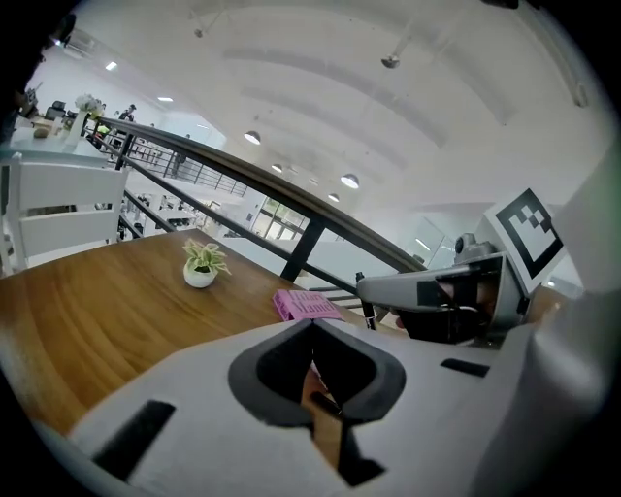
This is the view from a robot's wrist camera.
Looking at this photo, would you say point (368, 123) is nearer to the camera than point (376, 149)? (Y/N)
Y
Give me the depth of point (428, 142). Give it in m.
2.16 meters
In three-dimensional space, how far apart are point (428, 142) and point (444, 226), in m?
1.93 meters
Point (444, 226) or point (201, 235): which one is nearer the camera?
Point (201, 235)
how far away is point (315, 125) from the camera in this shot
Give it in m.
3.37 meters
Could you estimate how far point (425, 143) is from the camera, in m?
2.22 meters
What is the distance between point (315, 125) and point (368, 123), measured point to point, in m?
1.50 meters
